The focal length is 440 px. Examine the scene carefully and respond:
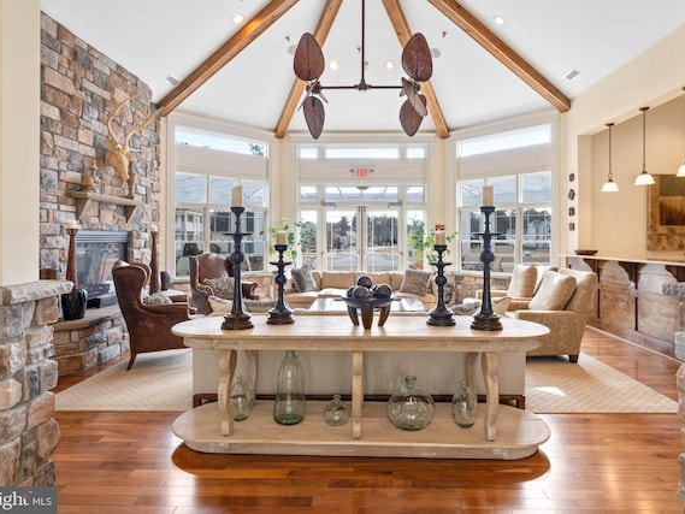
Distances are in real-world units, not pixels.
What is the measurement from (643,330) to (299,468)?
194 inches

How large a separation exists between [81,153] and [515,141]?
23.9 ft

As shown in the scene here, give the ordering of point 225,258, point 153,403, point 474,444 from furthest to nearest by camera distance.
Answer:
point 225,258, point 153,403, point 474,444

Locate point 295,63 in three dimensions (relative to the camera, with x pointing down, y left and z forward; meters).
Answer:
(-1.73, 0.42, 3.95)

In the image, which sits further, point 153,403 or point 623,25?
point 623,25

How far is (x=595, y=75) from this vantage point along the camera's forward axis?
21.4ft

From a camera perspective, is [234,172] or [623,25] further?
[234,172]

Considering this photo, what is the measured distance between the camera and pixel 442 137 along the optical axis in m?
9.32

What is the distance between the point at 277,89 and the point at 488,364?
7.28m

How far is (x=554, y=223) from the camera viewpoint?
7.77 meters

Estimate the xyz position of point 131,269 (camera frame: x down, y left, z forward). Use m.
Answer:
(0.12, 2.17, 4.64)

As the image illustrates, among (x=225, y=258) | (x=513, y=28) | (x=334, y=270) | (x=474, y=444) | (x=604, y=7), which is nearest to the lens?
(x=474, y=444)

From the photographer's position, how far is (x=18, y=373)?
1.70m

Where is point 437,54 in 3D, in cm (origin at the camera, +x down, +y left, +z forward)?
(-355, -168, 767)

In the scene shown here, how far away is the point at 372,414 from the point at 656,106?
20.8 feet

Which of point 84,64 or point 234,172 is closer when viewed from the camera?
point 84,64

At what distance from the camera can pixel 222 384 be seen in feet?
8.96

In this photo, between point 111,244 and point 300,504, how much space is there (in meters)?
5.27

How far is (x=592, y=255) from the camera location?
6.78 meters

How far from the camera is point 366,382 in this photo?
336 cm

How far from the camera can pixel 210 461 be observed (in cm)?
263

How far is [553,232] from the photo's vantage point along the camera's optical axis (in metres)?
7.81

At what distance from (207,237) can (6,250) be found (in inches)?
277
